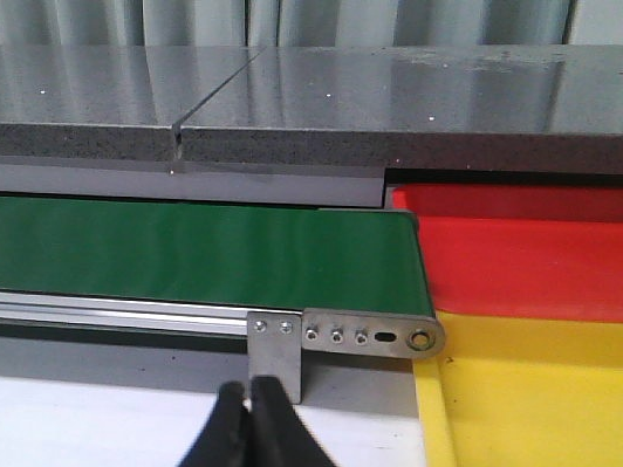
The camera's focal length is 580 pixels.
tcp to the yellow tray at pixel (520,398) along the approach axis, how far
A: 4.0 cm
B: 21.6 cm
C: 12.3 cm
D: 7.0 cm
B
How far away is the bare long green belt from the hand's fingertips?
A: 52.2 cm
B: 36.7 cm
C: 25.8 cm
C
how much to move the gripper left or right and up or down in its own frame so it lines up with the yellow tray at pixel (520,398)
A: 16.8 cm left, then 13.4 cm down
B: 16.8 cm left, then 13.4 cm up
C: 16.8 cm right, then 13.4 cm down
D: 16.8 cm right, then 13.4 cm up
C
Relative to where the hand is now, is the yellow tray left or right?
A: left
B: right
B
